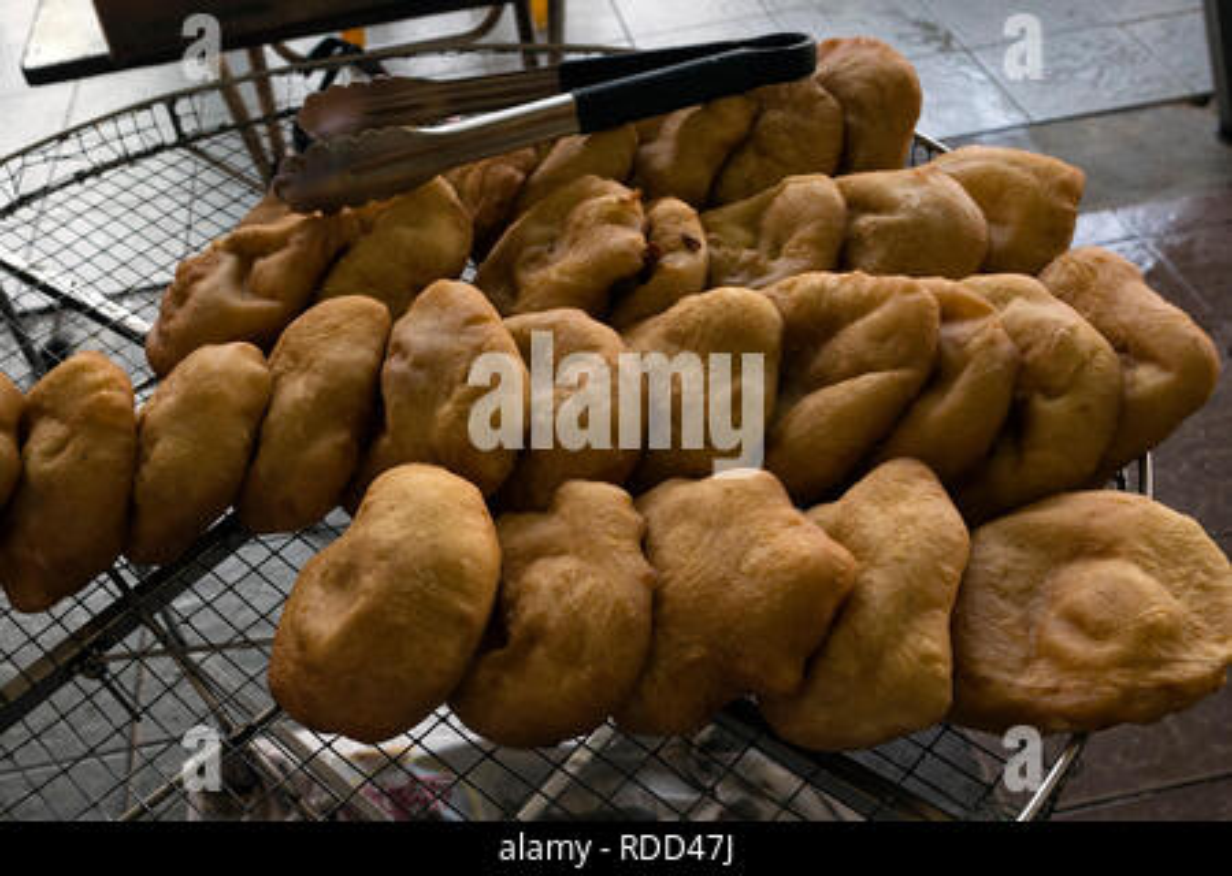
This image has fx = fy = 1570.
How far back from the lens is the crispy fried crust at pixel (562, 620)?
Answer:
About 58.0 cm.
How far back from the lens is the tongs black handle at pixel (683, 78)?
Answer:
About 71.9 cm.
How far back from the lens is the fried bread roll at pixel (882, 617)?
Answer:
About 57.4 cm.
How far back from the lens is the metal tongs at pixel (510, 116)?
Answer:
About 70.7 cm.
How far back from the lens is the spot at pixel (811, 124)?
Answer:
About 73.7 cm.
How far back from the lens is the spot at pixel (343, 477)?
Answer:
About 65.3 cm.
